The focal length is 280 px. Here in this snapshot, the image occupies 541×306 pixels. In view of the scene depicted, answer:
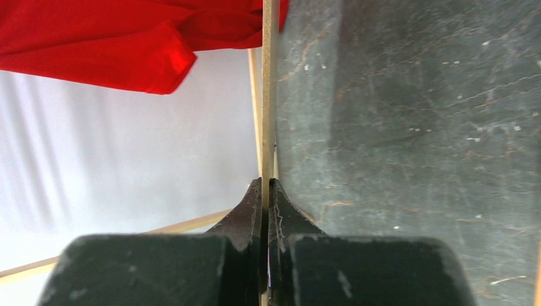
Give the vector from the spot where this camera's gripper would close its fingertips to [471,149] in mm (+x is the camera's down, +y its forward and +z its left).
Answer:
(-21, 110, -193)

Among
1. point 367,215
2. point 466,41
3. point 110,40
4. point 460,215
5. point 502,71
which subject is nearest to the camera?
point 502,71

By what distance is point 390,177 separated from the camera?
0.351 metres

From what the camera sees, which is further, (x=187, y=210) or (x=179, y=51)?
(x=187, y=210)

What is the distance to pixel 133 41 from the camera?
351 millimetres

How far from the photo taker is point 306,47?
1.516ft

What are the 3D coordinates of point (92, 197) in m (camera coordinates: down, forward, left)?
(0.094, 0.595, 0.385)

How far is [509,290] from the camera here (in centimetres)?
25.1

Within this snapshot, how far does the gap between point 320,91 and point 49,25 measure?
0.378 metres

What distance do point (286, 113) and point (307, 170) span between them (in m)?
0.127

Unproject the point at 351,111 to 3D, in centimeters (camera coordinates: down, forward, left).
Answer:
(-6.1, 39.4, -11.8)

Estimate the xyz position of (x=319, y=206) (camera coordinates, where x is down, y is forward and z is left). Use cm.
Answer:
(9.7, 50.8, -9.4)

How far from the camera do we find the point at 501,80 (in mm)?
229

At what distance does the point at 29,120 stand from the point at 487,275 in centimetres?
74.1

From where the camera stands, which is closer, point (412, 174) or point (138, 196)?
point (412, 174)

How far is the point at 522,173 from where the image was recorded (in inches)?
8.92

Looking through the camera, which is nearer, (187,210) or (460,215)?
(460,215)

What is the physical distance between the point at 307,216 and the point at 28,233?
1.863ft

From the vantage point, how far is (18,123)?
517mm

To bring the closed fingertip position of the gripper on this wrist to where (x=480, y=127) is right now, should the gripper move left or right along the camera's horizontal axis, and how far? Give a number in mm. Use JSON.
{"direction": "right", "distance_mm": 194}

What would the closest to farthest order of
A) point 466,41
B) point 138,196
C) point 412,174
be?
point 466,41, point 412,174, point 138,196

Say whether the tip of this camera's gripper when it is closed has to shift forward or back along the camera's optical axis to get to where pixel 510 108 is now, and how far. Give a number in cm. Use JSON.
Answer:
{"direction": "forward", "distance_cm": 7.7}

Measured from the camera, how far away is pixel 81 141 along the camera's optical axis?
22.33 inches

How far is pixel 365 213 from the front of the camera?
402mm

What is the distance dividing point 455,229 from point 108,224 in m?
0.655

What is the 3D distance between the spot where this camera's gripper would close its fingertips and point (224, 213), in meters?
0.477

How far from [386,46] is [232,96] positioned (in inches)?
17.17
